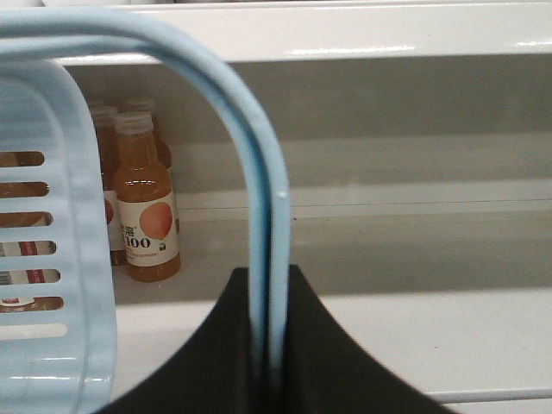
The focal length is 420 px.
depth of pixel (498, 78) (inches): 22.8
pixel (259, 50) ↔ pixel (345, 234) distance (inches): 16.4
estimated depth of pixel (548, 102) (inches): 23.4
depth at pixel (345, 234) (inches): 23.8
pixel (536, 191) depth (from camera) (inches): 25.6
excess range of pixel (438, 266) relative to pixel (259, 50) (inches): 11.9
